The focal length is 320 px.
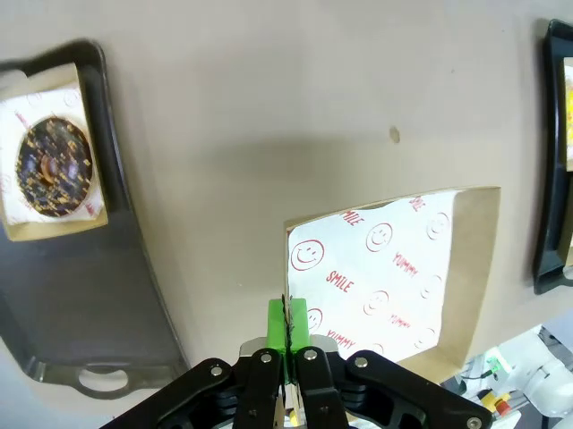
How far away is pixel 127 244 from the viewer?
0.983 ft

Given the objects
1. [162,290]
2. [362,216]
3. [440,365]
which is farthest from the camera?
[162,290]

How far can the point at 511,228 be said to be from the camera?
35.2 centimetres

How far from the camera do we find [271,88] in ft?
0.887

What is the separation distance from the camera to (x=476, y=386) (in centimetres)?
65.8

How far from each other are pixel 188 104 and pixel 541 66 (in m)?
0.416

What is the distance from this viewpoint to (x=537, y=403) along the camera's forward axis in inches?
19.05

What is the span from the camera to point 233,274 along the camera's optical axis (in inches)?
12.93

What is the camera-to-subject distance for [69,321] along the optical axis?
12.79 inches

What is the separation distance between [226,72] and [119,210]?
16.4 centimetres

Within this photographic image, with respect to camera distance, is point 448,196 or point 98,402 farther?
point 98,402

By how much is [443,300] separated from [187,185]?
0.769 ft

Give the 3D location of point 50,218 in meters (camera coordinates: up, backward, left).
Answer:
(0.001, -0.267, 0.237)

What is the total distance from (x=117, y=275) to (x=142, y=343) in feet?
0.318

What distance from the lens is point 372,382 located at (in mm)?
87

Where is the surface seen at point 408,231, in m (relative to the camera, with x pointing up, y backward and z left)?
(-0.007, -0.162, -0.064)

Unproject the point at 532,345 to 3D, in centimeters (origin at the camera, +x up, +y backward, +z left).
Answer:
(-30.2, -57.2, -58.9)

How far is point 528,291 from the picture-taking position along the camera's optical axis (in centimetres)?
40.0

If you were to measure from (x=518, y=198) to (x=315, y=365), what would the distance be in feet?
1.260

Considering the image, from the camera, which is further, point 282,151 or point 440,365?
point 282,151

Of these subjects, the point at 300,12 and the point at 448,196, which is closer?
the point at 448,196

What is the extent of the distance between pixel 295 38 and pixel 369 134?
0.112 metres

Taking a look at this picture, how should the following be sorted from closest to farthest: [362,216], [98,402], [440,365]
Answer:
1. [362,216]
2. [440,365]
3. [98,402]
